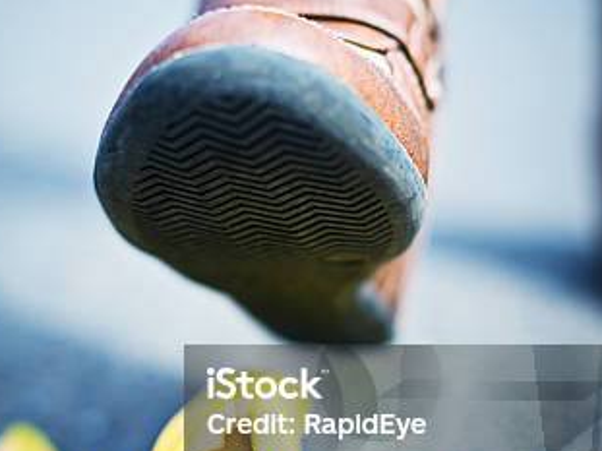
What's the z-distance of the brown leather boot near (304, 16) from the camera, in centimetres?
51.4 centimetres
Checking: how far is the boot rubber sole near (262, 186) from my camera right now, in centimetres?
47.3 centimetres
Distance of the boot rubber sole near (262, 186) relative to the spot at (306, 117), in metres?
0.030 metres
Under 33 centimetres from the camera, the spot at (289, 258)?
no
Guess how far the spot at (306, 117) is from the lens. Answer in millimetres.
454 millimetres
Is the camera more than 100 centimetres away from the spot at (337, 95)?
no
